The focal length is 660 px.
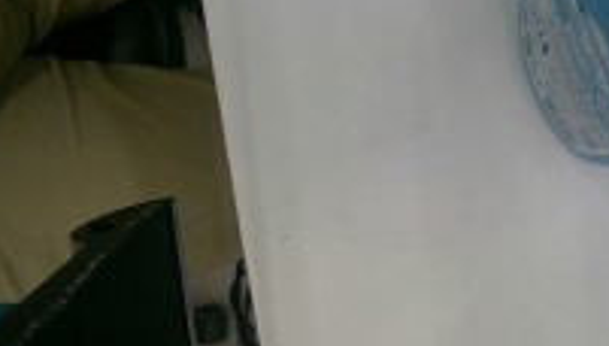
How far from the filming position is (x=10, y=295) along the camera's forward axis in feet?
1.463

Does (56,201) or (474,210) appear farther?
(56,201)

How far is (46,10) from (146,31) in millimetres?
83

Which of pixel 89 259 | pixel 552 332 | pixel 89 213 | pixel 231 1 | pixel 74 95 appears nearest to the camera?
pixel 89 259

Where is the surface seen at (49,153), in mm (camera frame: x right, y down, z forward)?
(-157, -12, 449)

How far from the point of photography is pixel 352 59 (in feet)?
0.980

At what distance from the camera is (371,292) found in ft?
0.976

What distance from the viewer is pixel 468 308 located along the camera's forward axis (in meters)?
0.291

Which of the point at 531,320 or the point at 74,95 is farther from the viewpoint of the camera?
the point at 74,95

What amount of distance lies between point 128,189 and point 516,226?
0.852 ft

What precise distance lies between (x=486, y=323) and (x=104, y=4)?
38.7 cm

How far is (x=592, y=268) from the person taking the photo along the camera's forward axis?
282 millimetres

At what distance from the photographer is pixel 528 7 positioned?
0.252 m

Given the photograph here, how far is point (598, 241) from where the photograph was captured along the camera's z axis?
28.1 cm

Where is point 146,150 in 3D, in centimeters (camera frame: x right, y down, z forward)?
(-10.0, -1.5, 45.5)

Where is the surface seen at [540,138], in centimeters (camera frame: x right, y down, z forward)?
(10.7, -1.6, 28.5)

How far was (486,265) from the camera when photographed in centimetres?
28.9

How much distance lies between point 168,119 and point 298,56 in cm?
18.7

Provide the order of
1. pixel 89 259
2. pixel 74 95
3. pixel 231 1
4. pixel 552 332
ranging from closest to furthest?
pixel 89 259 < pixel 552 332 < pixel 231 1 < pixel 74 95

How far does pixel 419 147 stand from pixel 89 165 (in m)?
0.242

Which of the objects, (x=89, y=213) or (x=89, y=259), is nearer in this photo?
(x=89, y=259)

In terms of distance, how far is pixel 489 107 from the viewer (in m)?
0.289

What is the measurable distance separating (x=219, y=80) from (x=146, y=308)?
0.741ft
